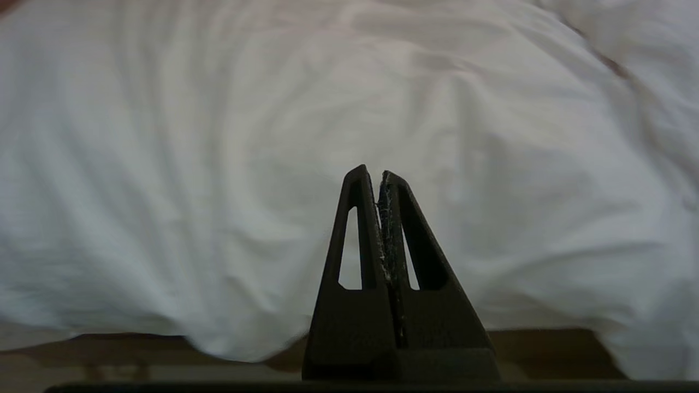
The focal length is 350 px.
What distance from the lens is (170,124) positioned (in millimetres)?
397

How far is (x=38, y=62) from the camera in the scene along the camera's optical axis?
0.47 m

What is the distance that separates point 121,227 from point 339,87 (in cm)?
27.8

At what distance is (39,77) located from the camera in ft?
1.45

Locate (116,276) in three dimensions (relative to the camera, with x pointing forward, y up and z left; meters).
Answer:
(0.348, -0.077, 0.231)

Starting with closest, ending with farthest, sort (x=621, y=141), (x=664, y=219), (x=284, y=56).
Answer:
(x=664, y=219) → (x=621, y=141) → (x=284, y=56)

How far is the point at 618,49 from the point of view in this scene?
1.488ft

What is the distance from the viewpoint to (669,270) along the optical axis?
1.052 ft

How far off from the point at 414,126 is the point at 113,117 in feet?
1.11

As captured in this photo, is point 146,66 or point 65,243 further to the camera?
point 146,66

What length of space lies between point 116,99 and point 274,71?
19.3 centimetres

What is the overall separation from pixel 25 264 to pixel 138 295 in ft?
0.43

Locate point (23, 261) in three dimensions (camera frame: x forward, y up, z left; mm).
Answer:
(366, -65, 341)

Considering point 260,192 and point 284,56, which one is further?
point 284,56

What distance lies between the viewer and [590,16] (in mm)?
543

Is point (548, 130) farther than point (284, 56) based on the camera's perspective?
No

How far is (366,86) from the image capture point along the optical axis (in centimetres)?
42.2

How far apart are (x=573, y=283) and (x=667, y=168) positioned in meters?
0.16

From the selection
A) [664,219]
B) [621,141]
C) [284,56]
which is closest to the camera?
[664,219]

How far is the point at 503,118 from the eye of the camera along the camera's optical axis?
1.178 feet

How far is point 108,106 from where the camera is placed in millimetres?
414

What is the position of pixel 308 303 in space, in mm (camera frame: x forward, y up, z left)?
(359, -106, 43)

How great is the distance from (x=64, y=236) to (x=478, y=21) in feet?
1.96
